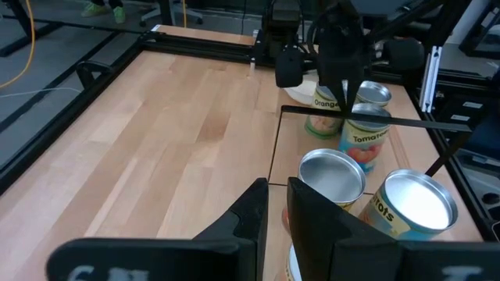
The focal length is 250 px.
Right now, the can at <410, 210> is 19.0 cm from the gripper tips.
